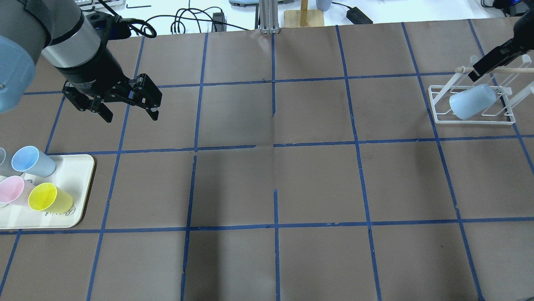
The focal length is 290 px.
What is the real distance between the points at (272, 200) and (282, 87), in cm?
38.5
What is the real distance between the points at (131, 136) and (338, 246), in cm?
70.5
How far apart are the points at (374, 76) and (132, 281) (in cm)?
93.2
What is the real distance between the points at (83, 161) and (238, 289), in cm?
61.1
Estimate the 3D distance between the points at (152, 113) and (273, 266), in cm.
47.3
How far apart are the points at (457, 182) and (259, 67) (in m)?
0.699
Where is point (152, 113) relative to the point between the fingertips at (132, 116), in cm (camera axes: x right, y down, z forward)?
4.8, -0.4, -2.2
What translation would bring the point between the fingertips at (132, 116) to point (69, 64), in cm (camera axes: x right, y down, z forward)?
-0.5, -5.1, -17.2
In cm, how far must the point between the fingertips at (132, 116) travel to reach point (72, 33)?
21.6
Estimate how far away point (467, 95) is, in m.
0.764
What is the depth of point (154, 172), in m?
0.867
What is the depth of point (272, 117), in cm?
92.5
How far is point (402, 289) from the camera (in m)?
0.709
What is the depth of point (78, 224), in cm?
81.1
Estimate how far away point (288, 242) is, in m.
0.768
